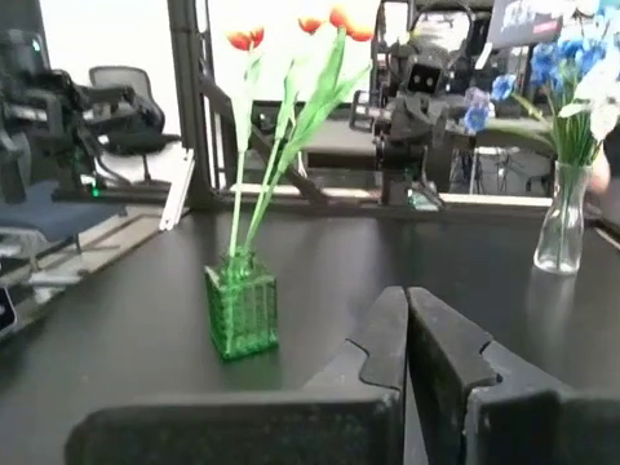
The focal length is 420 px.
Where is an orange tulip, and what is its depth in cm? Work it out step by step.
Location: (246, 39)
Opposite edges: (230, 42), (263, 37)
Apparent size = sqrt((263 - 230)^2 + (42 - 37)^2) = 33 px
Actual size: about 3.1 cm
Distance = focal length * actual size / apparent size = 420 * 3.1 / 33 = 39.5 cm
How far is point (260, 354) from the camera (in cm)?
37.7
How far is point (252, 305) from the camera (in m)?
0.36
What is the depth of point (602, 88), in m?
0.18
